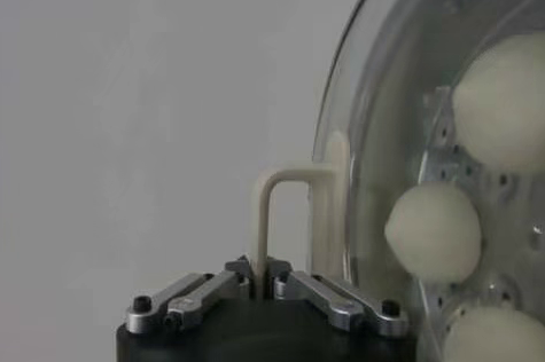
From the image, the width of the steamed baozi at <433, 233> is estimated at 6.6 centimeters.
The distance between the lens and the steamed baozi at <433, 233> is 26.8 centimeters.
